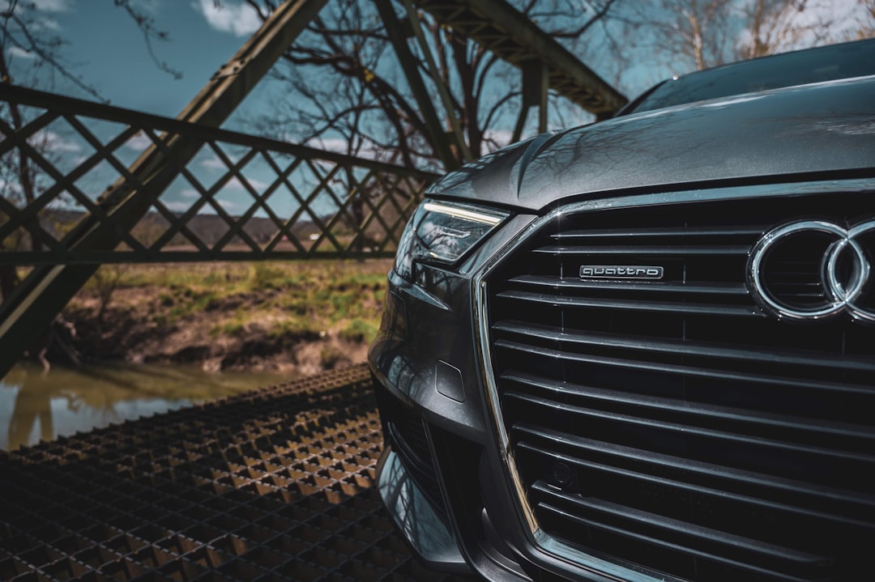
Operator: Figure out whether the black grille slat located at (633, 304) or the headlight is nearer the camera.
Robot: The black grille slat
Operator: How far is the headlight located at (443, 233) away from the led daytime running light located at (462, 213) in centimeters?
Robot: About 4.1 cm
Operator: Compute the real length of the quattro badge. (Unit: centimeters)
Robot: About 9.5 cm
Operator: i need the depth for the led daytime running light
(Unit: centimeters)
Robot: About 104.1 cm
